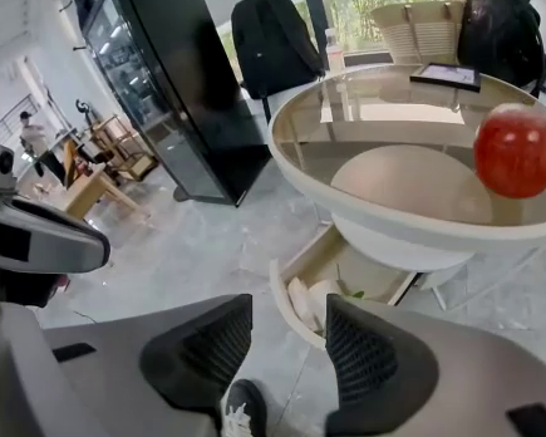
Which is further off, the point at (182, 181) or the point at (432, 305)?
Looks like the point at (182, 181).

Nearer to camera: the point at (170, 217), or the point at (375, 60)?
The point at (375, 60) is closer.

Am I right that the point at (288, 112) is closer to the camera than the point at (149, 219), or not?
Yes.

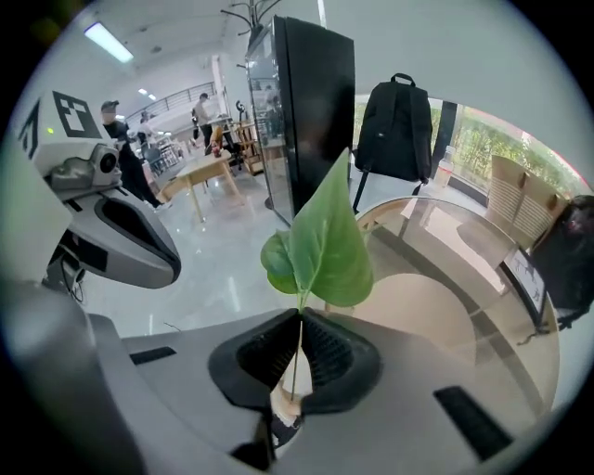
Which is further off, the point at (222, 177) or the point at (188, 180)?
Looks like the point at (222, 177).

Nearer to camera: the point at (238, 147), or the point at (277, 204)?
The point at (277, 204) is closer.

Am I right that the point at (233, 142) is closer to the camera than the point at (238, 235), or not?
No.

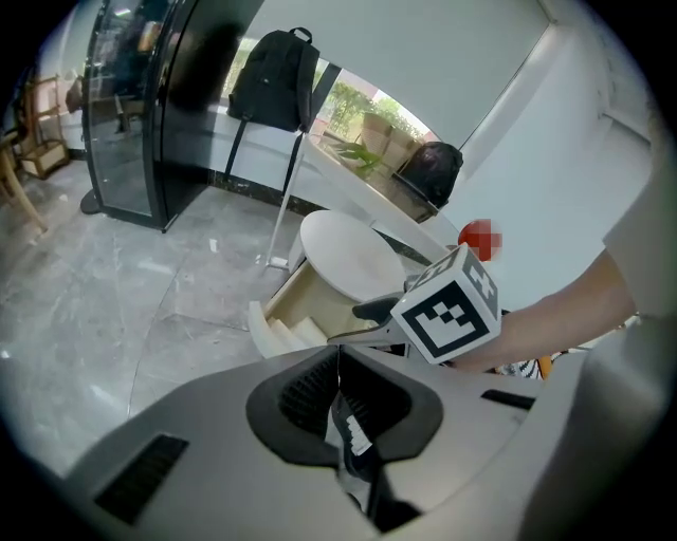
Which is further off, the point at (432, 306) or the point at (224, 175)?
Looks like the point at (224, 175).

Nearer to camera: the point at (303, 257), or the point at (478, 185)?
The point at (303, 257) is closer.

